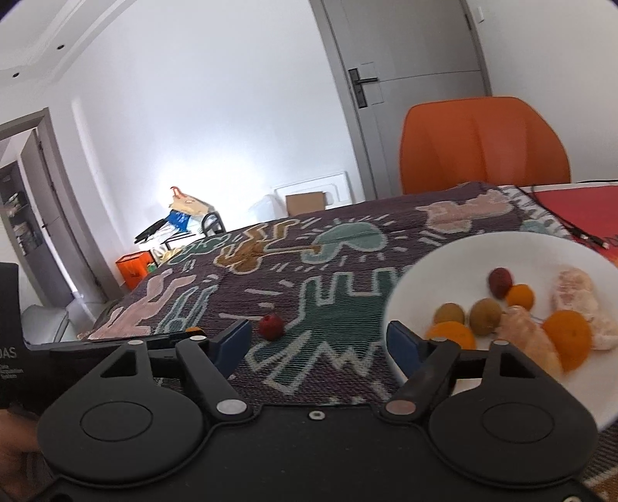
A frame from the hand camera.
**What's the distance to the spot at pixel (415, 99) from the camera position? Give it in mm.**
Roughly 1379mm.

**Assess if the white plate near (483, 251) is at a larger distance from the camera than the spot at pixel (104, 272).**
No

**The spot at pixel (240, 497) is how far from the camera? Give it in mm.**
Close to 32mm.

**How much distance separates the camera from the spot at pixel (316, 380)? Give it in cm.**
Roughly 20.4cm from the viewpoint.

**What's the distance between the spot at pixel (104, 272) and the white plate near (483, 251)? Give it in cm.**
About 303.8cm apart.

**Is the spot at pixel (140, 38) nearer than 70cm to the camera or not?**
No

